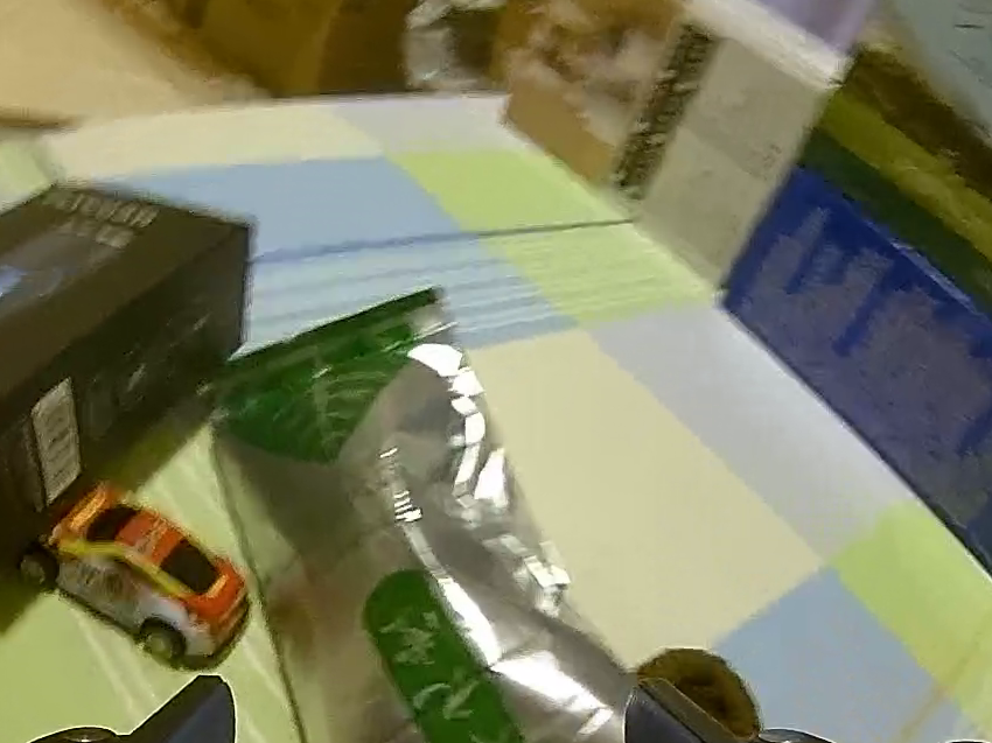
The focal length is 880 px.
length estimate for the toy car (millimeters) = 54
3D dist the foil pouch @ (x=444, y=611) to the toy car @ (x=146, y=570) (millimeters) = 71
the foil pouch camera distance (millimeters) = 190
